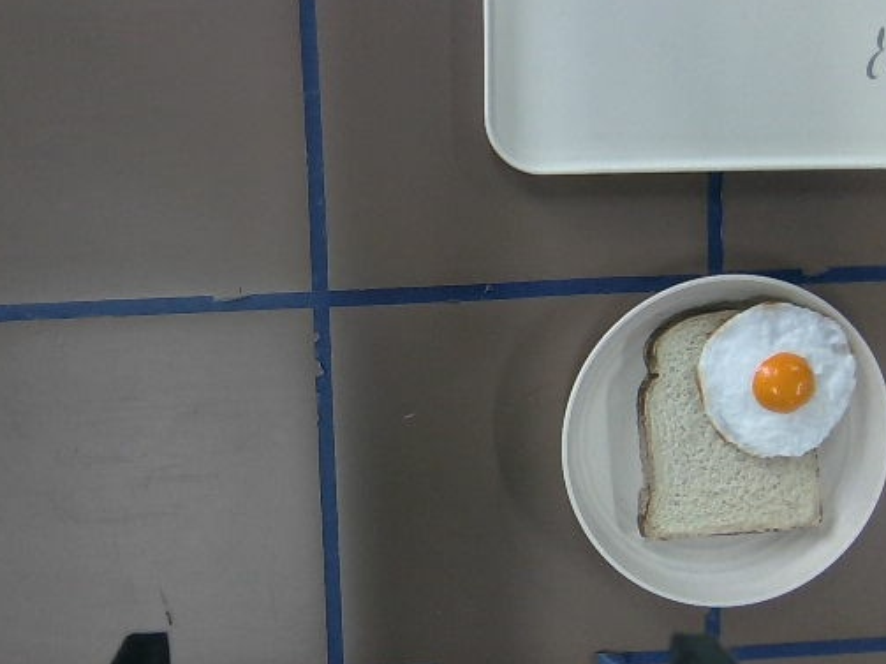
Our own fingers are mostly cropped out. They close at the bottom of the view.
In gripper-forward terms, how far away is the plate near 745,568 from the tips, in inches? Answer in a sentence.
The approach-axis offset between the TCP and the plate near 745,568 is 13.2 inches.
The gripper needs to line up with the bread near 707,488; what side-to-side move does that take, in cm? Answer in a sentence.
The side offset from the fingertips to the bread near 707,488 works out to 19.9 centimetres right.
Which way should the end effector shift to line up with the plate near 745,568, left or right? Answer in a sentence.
Compared with the jaws, the plate near 745,568 is off to the right.
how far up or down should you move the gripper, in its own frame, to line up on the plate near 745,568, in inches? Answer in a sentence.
The up/down move of the end effector in its own frame that lines it up with the plate near 745,568 is 4.3 inches down.
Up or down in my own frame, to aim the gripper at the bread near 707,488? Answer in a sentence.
For pointing at the bread near 707,488, the required vertical shift in the gripper's own frame is down.
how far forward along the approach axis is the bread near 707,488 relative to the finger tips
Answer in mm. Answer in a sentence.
The remaining forward travel before the fingers are even with the bread near 707,488 is 327 millimetres.
